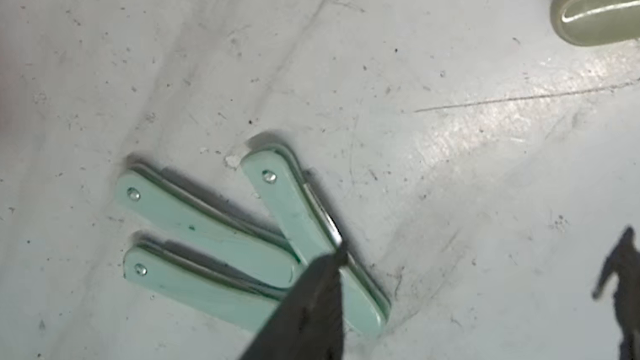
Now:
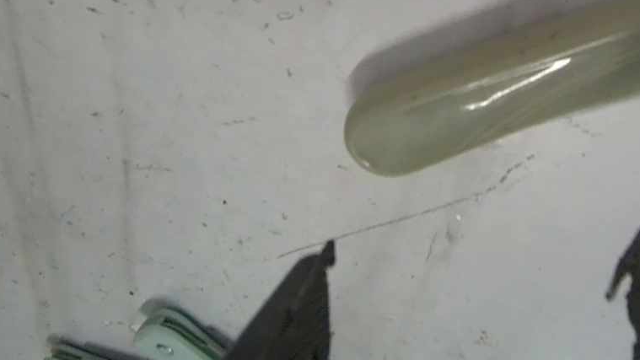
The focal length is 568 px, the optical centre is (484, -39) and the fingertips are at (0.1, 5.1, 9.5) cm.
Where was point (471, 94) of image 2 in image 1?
out of view
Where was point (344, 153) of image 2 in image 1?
[530, 25]
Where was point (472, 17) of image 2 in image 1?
out of view
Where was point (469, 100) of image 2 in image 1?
out of view
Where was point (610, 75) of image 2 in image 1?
out of view
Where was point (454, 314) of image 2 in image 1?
[543, 194]
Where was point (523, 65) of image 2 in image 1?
out of view
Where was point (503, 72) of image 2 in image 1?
out of view
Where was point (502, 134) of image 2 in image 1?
out of view
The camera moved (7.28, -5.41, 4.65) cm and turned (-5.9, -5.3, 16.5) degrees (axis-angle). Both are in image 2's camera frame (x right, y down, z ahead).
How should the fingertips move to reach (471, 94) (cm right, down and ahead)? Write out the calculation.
Same point in image 1: out of view, so can't triangulate
Depth ≈ 12.1 cm
Right of the camera ≈ -0.3 cm
Down from the camera ≈ 2.6 cm
From the fingertips = (right, down, depth) - fingertips = (-0.3, 2.6, 12.1) - (0.1, 5.1, 9.5) = (-0.4, -2.5, 2.6) cm
Would the fingertips close on that exact spot? no
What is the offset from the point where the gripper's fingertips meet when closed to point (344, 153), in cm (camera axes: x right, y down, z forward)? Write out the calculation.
Same point in image 1: (530, 25)
Lens distortion: small
Without the rotation = (530, 25) rotated by (5.9, 5.3, -16.5) degrees = (591, -56)
Parallax in x = 591 - 344 = 247 px
Pixels from centre = 591 - 484 = 107 px
Depth = (focal length · move right - pixels from centre · move ahead) / parallax = (568 · 7.28 - 107 · 4.65) / 247 = (4135.04 - 497.55) / 247 = 3637.49 / 247 = 14.7 cm
Right of the camera ≈ -3.6 cm
Down from the camera ≈ 4.6 cm
From the fingertips = (right, down, depth) - fingertips = (-3.6, 4.6, 14.7) - (0.1, 5.1, 9.5) = (-3.7, -0.5, 5.2) cm
Would the fingertips close on that exact spot? no
